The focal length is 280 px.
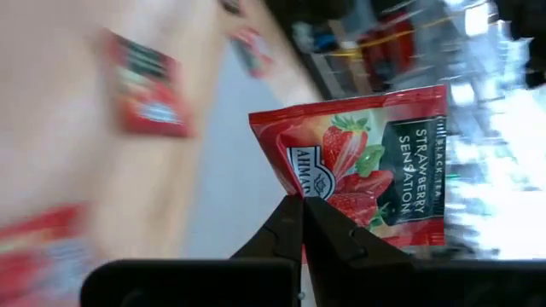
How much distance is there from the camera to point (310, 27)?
0.580m

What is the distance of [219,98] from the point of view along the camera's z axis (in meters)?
0.300

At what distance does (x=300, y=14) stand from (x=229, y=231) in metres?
0.467

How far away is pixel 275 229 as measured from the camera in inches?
2.87

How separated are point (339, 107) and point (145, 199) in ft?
0.489

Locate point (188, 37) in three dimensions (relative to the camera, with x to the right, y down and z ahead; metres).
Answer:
(-0.088, -0.118, 0.281)

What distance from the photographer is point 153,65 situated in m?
0.227

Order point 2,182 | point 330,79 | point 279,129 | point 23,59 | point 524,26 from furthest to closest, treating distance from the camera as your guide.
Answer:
point 330,79 → point 524,26 → point 23,59 → point 2,182 → point 279,129

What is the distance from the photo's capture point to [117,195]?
0.568 feet

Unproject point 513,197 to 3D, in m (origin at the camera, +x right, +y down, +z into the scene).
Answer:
(2.849, 0.530, 3.282)

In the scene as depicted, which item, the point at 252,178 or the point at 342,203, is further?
the point at 252,178

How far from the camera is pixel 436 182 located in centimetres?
11.8

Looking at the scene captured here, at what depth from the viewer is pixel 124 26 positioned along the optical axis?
0.213m

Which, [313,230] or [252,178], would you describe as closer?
[313,230]

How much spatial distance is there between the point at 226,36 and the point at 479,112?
157.75 inches

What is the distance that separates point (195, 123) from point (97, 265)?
5.48 inches

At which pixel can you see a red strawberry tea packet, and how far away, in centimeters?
[367,162], 11.3 centimeters

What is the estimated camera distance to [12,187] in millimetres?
130
